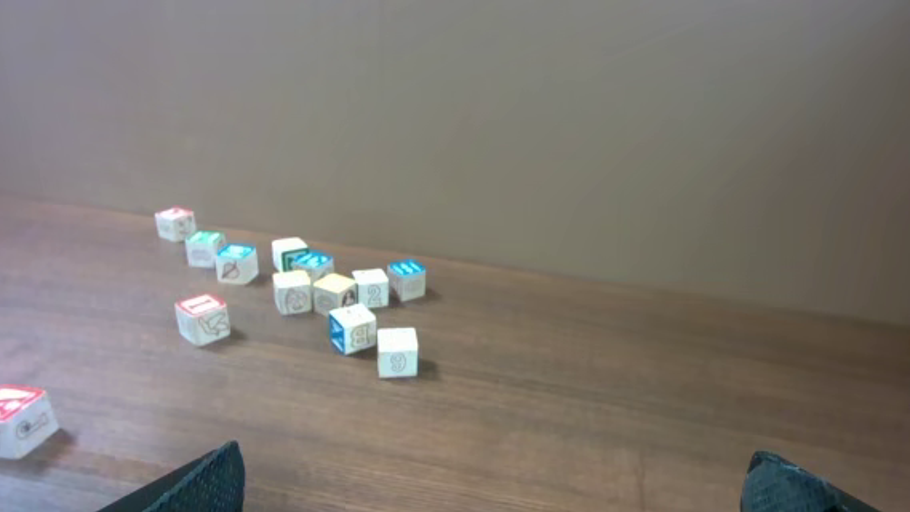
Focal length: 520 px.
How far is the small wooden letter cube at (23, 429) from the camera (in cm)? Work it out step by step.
Physical size ≈ 4.0 cm
Endpoints: (23, 388), (23, 455)
Size in pixels = 455 - 388 = 67 px
Distance from the camera = focal length * physical size / size in pixels = 520 * 4.0 / 67 = 31.0 cm
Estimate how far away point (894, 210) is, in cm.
55.6
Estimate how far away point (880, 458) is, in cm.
38.8
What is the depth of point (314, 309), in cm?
49.7
